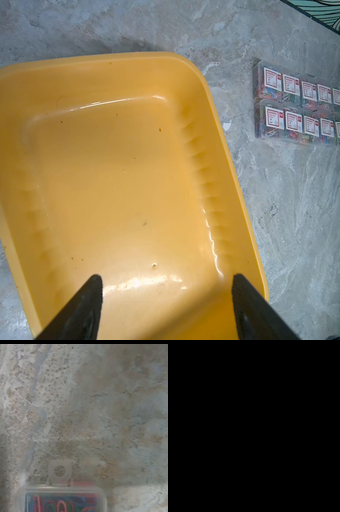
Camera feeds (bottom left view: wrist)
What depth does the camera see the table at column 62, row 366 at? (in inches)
Around 4.7 inches.

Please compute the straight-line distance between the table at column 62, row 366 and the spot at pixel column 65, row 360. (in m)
Around 0.004 metres.

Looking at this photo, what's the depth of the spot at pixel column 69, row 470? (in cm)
Around 12.3 centimetres.

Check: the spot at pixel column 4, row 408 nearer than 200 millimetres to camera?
Yes.

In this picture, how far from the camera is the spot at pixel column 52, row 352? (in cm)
Around 12.0 centimetres.

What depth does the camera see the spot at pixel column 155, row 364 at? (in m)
Around 0.126 metres.

